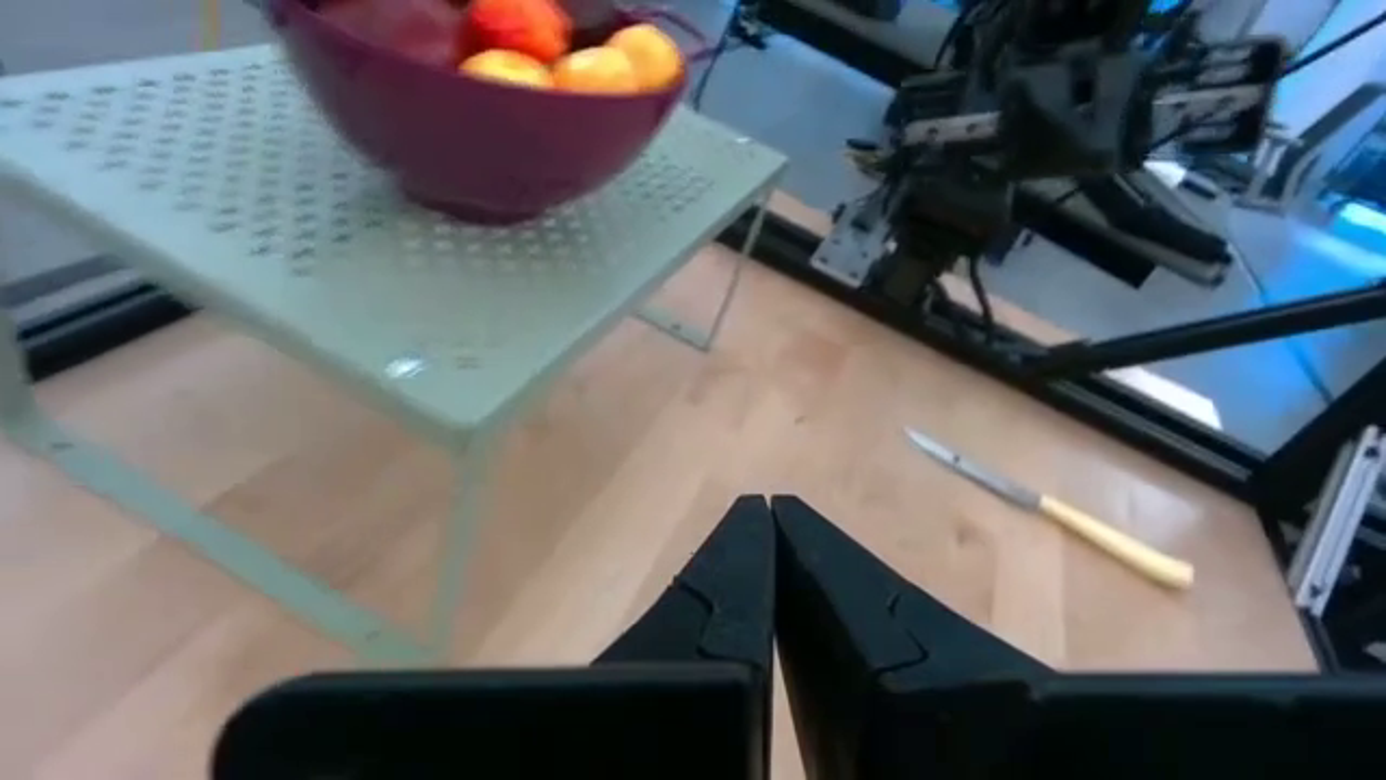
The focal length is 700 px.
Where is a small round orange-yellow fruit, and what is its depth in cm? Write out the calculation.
Pixel: (507, 66)
Edge pixels: (468, 58), (548, 74)
Apparent span = √((548 - 468)² + (74 - 58)²) = 82 px
Physical span ≈ 2.5 cm
Distance from the camera = focal length · physical span / apparent span = 700 · 2.5 / 82 = 21.3 cm
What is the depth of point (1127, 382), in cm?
68.6
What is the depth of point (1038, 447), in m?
0.57
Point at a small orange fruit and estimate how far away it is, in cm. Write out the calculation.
Pixel: (594, 68)
Edge pixels: (553, 69), (635, 69)
Apparent span = 635 - 553 = 82 px
Physical span ≈ 2.7 cm
Distance from the camera = focal length · physical span / apparent span = 700 · 2.7 / 82 = 23.0 cm
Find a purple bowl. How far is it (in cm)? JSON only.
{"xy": [492, 150], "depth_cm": 21.3}
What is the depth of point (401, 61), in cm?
19.2
